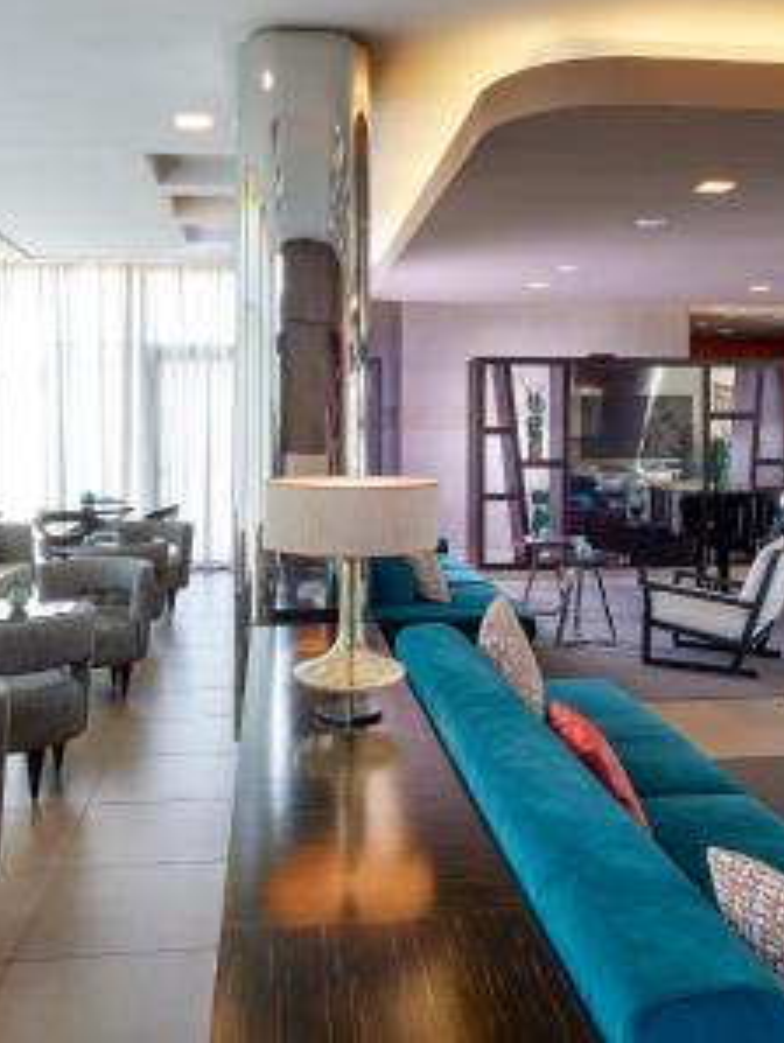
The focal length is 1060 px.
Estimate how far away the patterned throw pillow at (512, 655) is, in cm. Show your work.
Edge pixels: (490, 602), (543, 716)
Actual size: about 39.0 cm
Size in pixels = sqrt((543 - 490)^2 + (716 - 602)^2) = 126 px
Distance from the camera = focal length * actual size / size in pixels = 1060 * 39.0 / 126 = 328.1 cm
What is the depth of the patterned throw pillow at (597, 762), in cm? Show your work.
Edge pixels: (546, 707), (647, 817)
Actual size: about 34.1 cm
Size in pixels = sqrt((647 - 546)^2 + (817 - 707)^2) = 149 px
Distance from the camera = focal length * actual size / size in pixels = 1060 * 34.1 / 149 = 242.6 cm
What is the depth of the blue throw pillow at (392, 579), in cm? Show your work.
Edge pixels: (392, 557), (392, 605)
Actual size: about 28.1 cm
Size in pixels = 605 - 557 = 48 px
Distance from the camera = focal length * actual size / size in pixels = 1060 * 28.1 / 48 = 620.5 cm
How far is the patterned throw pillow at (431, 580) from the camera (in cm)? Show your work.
Edge pixels: (423, 551), (436, 602)
Actual size: about 30.5 cm
Size in pixels = sqrt((436 - 423)^2 + (602 - 551)^2) = 53 px
Distance from the camera = focal length * actual size / size in pixels = 1060 * 30.5 / 53 = 610.0 cm
